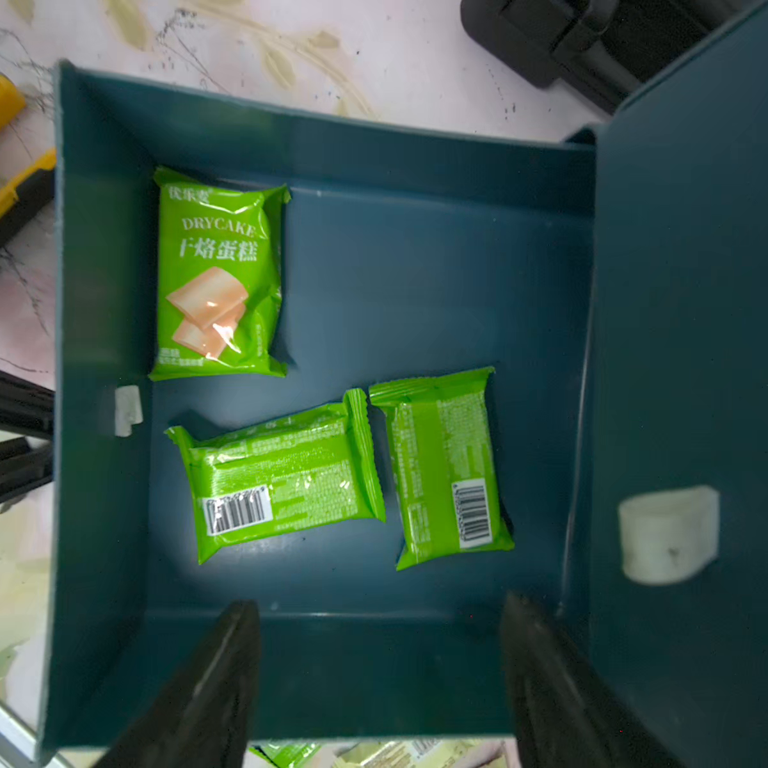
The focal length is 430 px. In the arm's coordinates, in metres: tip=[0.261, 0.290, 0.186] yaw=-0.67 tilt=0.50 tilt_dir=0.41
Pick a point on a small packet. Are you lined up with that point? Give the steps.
Small packet: pixel (287, 475)
Where the gripper would land: (328, 505)
Error right in the picture ≈ -0.017 m
Error up in the picture ≈ 0.011 m
Picture right, in the arm's axes = (cos(yaw), sin(yaw)) = (cos(-0.67), sin(-0.67)) = (0.784, -0.621)
Picture up, in the arm's axes = (-sin(yaw), cos(yaw)) = (0.621, 0.784)
Move = error right × picture right + error up × picture up = -0.017 × (0.784, -0.621) + 0.011 × (0.621, 0.784) = (-0.006, 0.019) m
Goal = tip + move = (0.261, 0.290) + (-0.006, 0.019) = (0.255, 0.309) m
Length of the move = √((-0.006)² + 0.019²) = 0.01992 m
Lined up (within 0.02 m)? 0.01992 < 0.02, so yes
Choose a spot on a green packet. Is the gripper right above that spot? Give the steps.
Green packet: pixel (219, 228)
Where the gripper would land: (328, 505)
Error right in the picture ≈ -0.043 m
Error up in the picture ≈ 0.101 m
Picture right, in the arm's axes = (cos(yaw), sin(yaw)) = (cos(-0.67), sin(-0.67)) = (0.784, -0.621)
Picture up, in the arm's axes = (-sin(yaw), cos(yaw)) = (0.621, 0.784)
Move = error right × picture right + error up × picture up = -0.043 × (0.784, -0.621) + 0.101 × (0.621, 0.784) = (0.029, 0.106) m
Goal = tip + move = (0.261, 0.290) + (0.029, 0.106) = (0.290, 0.396) m
Length of the move = √(0.029² + 0.106²) = 0.110 m
Lined up (within 0.02 m)? 0.110 ≥ 0.02, so no
